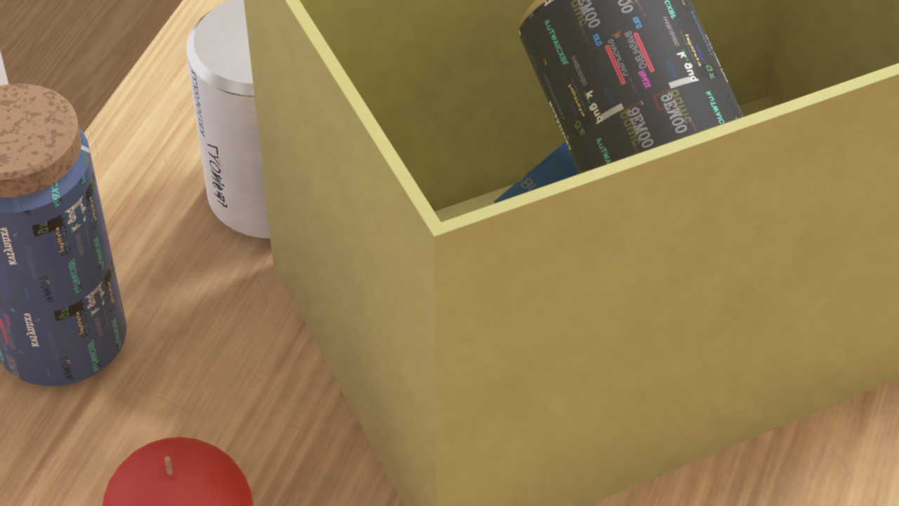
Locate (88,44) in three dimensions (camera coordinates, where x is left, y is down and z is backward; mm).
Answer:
(460, -265, -2297)

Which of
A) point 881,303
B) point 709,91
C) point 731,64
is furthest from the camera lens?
point 731,64

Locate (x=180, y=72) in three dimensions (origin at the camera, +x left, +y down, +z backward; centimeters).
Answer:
(15.3, -10.3, -102.6)

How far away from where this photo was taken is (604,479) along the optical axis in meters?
0.821

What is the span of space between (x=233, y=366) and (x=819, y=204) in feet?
0.999

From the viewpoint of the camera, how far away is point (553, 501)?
32.06 inches

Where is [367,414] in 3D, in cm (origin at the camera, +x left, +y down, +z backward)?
(3.8, 7.5, -84.0)

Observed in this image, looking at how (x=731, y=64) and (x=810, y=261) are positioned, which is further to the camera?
(x=731, y=64)

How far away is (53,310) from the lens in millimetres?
829

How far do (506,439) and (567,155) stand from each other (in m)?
0.150

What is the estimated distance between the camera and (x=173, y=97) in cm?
101.2

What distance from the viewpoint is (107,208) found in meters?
0.955

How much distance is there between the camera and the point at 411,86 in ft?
2.873

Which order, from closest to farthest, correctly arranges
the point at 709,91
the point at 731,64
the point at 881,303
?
1. the point at 709,91
2. the point at 881,303
3. the point at 731,64

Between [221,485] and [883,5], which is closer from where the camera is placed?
[221,485]

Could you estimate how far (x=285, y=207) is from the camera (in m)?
0.858

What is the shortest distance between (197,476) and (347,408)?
0.379 ft

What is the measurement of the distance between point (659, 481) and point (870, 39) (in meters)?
0.244

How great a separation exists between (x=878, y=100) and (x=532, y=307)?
15.8 cm

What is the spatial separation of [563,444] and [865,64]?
0.267m

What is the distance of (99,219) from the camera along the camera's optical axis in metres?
0.824

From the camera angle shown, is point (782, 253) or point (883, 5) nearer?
point (782, 253)

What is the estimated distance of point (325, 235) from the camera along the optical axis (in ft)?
2.627
